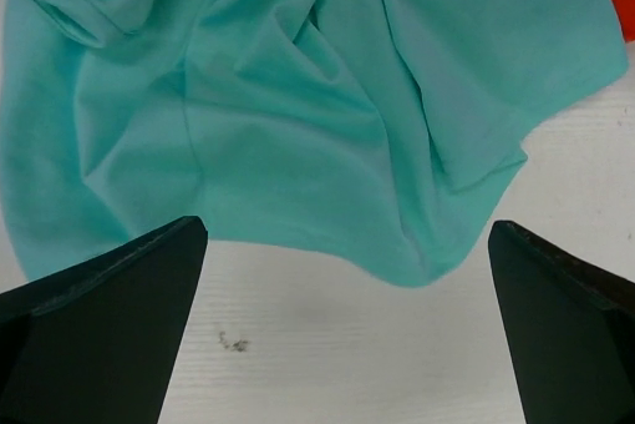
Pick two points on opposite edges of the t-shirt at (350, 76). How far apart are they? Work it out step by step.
Real size ≈ 30.5 cm
Endpoints: (5, 76), (618, 76)
Apparent size = 618 - 5 = 613 px
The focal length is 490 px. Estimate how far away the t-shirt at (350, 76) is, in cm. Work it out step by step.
Depth = focal length · real size / apparent size = 490 · 30.5 / 613 = 24.4 cm
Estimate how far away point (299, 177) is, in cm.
24.2
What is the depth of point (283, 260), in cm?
26.6
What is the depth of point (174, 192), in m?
0.233
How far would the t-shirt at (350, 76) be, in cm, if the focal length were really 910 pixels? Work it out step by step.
Depth = focal length · real size / apparent size = 910 · 30.5 / 613 = 45.3 cm
